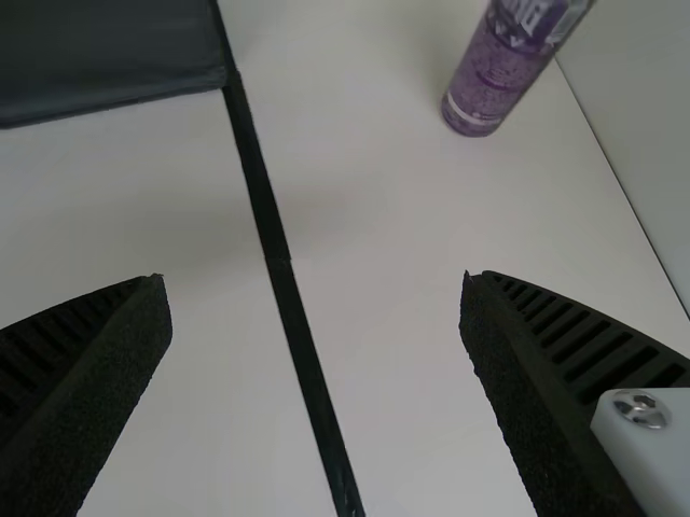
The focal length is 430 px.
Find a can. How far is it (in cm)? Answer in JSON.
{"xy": [501, 77], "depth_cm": 30.7}
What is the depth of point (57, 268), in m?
0.307
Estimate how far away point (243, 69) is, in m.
0.372
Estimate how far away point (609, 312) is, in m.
0.342
